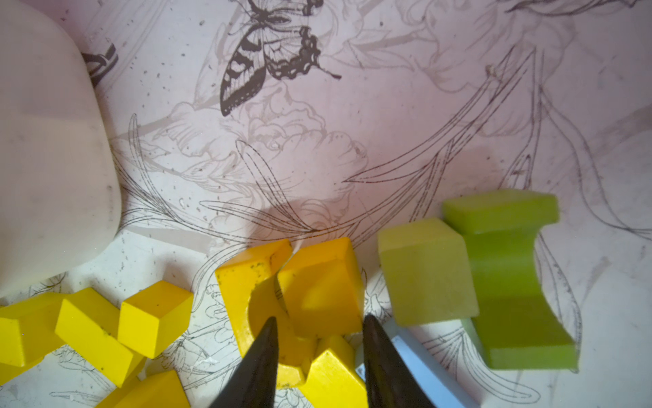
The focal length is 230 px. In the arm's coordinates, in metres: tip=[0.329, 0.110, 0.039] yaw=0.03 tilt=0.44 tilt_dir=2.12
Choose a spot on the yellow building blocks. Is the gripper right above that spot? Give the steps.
Yellow building blocks: pixel (320, 278)
Going straight down, the gripper lands at: (322, 329)
Error right in the image ~ 0.000 m
Error up in the image ~ 0.021 m
Image right, in the arm's axes = (cos(yaw), sin(yaw)) = (cos(0.03), sin(0.03)) = (1.000, 0.030)
Image up, in the arm's axes = (-sin(yaw), cos(yaw)) = (-0.030, 1.000)
Move = error right * image right + error up * image up = 0.000 * (1.000, 0.030) + 0.021 * (-0.030, 1.000) = (-0.001, 0.021) m
New position = tip + move = (0.329, 0.110) + (-0.001, 0.021) = (0.328, 0.131) m
Distance to move = sqrt((-0.001)**2 + 0.021**2) = 0.021 m
Lined up (within 0.02 m)? 0.021 >= 0.02, so no
